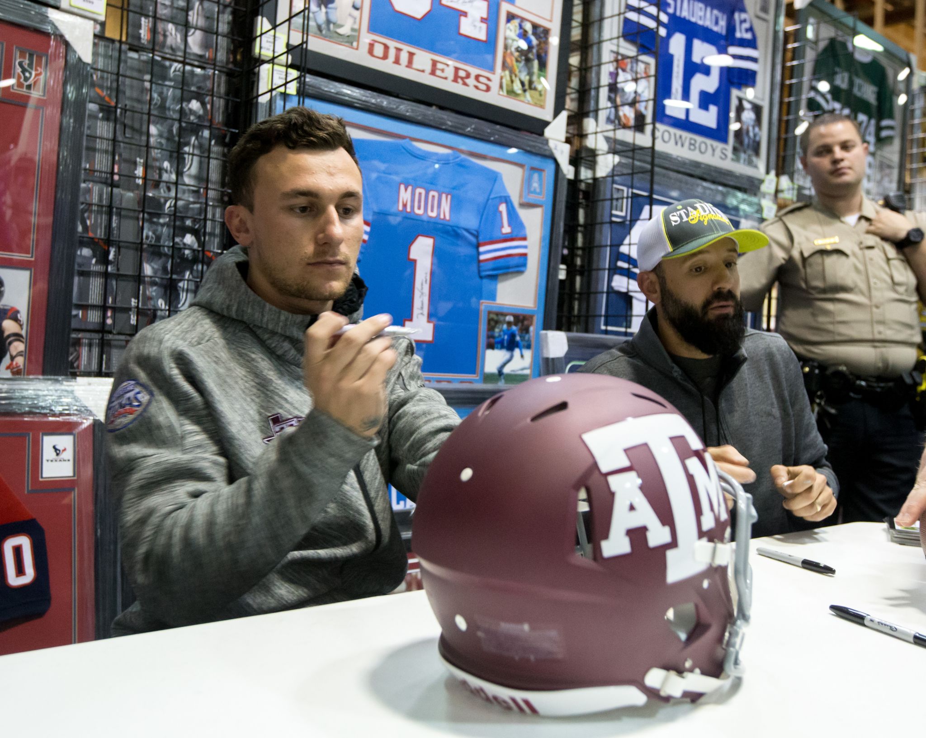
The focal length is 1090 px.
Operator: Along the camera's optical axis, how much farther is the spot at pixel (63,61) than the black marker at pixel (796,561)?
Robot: With the black marker at pixel (796,561) set to zero depth, the spot at pixel (63,61) sits at 0.38 m.
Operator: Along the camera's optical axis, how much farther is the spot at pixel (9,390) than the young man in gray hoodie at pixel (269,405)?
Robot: With the young man in gray hoodie at pixel (269,405) set to zero depth, the spot at pixel (9,390) sits at 0.27 m.
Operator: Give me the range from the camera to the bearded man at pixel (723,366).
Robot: The estimated depth of the bearded man at pixel (723,366) from the camera is 2.09 m.
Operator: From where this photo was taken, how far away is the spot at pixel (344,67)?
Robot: Seen from the camera, the spot at pixel (344,67) lies at a depth of 2.42 m.
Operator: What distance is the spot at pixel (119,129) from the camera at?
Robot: The range from the camera to the spot at pixel (119,129) is 2.10 m.
